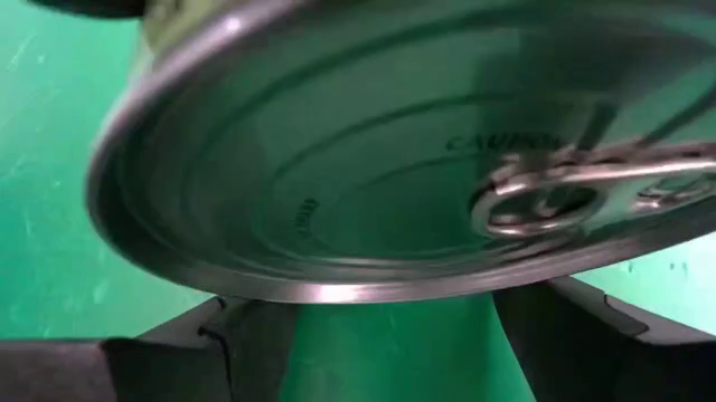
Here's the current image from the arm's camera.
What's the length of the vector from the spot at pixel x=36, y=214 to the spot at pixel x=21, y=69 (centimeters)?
roughly 8.3 centimeters

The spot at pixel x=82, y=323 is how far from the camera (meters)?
It's about 0.110 meters away.

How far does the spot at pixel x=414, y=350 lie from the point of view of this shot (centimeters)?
The depth is 11.0 centimeters.

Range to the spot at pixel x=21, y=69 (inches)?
It's roughly 6.4 inches from the lens.

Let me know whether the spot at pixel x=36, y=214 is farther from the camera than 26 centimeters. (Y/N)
N

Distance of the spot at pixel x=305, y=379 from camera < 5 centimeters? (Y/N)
N

